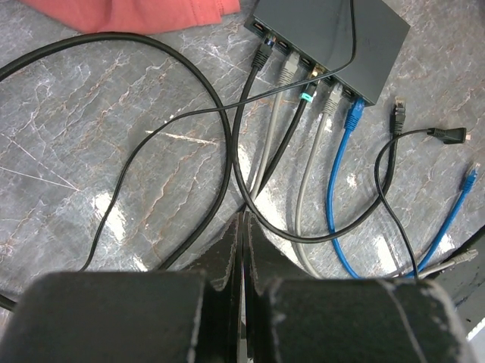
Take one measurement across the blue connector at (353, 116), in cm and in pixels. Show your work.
Physical span: about 3.7 cm
Opposite edges: (347, 129), (362, 99)
Span in pixels = sqrt((362 - 347)^2 + (129 - 99)^2) = 34 px
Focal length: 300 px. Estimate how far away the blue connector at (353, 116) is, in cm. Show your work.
Distance from the camera = focal length * physical span / span in pixels = 300 * 3.7 / 34 = 32.6 cm
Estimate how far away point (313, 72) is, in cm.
29.8
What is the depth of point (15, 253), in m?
0.24
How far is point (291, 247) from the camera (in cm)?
32.4
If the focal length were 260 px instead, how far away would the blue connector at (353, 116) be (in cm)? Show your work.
Distance from the camera = focal length * physical span / span in pixels = 260 * 3.7 / 34 = 28.3 cm
